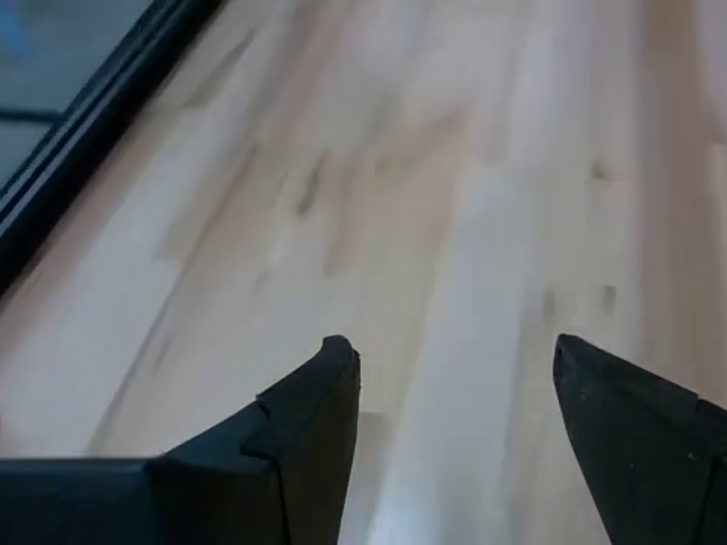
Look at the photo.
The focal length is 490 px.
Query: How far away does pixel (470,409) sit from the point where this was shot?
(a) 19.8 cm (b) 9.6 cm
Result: a
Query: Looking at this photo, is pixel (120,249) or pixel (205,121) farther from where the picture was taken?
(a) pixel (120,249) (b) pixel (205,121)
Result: b
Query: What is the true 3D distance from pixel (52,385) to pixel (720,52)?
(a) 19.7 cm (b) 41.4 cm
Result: b
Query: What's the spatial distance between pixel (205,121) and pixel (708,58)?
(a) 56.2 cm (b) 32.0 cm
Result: b
